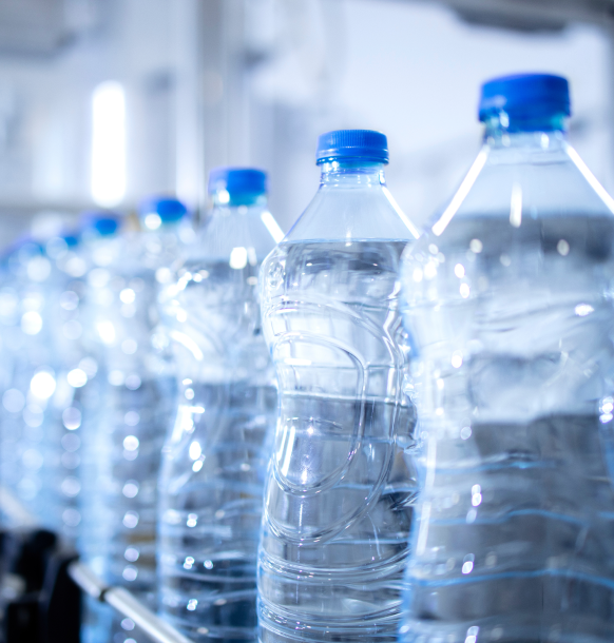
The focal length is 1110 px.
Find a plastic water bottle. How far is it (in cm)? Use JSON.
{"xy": [217, 416], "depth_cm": 55.9}
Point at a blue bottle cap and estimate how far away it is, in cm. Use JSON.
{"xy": [525, 96], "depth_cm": 37.4}
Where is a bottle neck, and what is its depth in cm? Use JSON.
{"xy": [525, 132], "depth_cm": 38.5}
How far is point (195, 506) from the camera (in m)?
0.540
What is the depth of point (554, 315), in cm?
39.1
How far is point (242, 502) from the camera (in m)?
0.533
